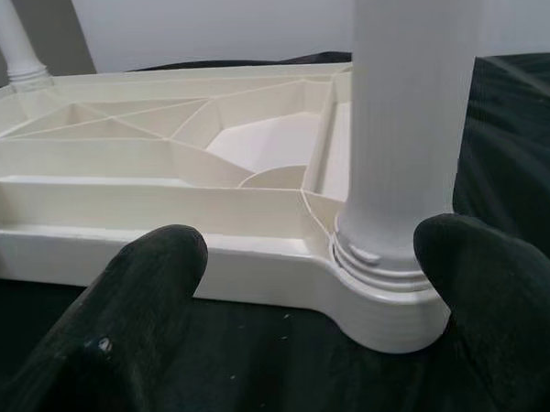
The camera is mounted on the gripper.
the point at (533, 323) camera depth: 6.1 cm
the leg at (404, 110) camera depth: 10.1 cm
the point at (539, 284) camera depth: 6.3 cm
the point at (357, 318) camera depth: 13.7 cm
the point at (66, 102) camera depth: 42.7 cm
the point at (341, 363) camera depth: 13.7 cm
